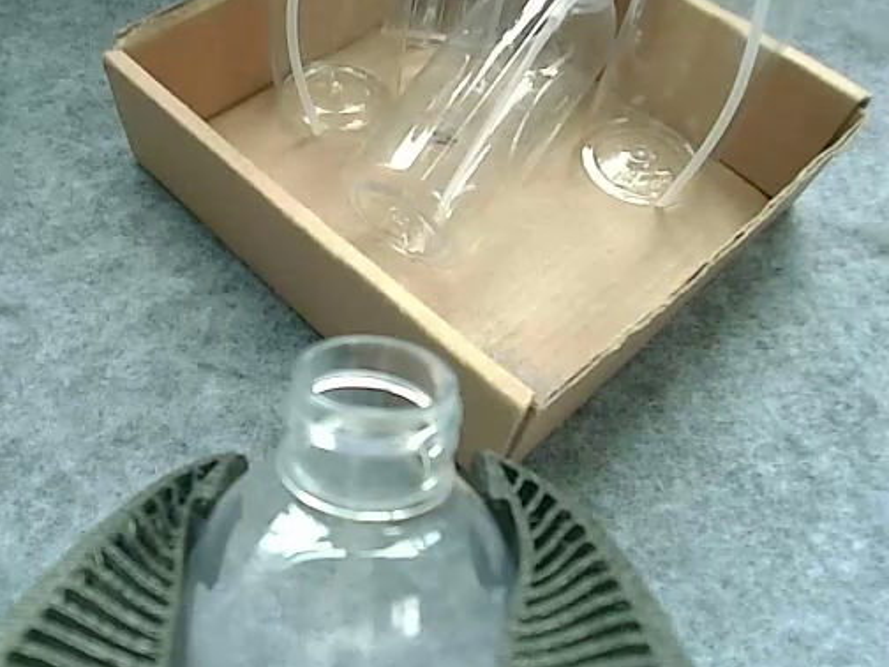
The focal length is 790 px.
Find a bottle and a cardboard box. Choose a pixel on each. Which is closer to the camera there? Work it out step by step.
Bottle: at (350, 569), depth ≈ 9.7 cm
Cardboard box: at (533, 322), depth ≈ 22.3 cm
Comparison: 9.7 < 22.3
Closer to the camera: bottle
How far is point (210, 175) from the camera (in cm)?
21.0
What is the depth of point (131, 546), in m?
0.099
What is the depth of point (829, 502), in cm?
20.0
